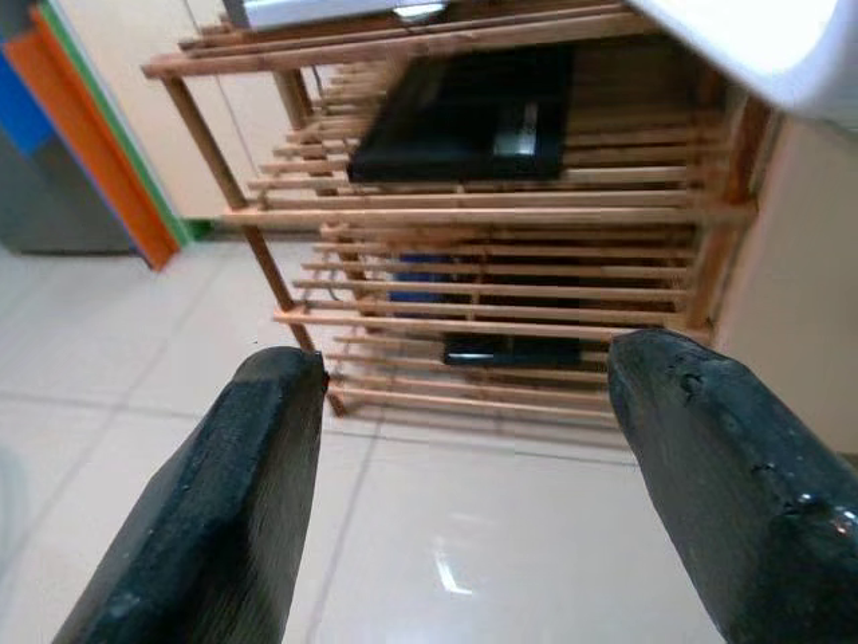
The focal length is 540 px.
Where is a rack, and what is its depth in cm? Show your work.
Location: (687, 167)
Edges: (224, 213), (755, 213)
Apparent size = 755 - 224 = 531 px
True size: about 61.1 cm
Distance from the camera = focal length * true size / apparent size = 540 * 61.1 / 531 = 62.1 cm
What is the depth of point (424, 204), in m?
0.637
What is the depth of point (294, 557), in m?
0.080
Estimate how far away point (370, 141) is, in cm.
69.8
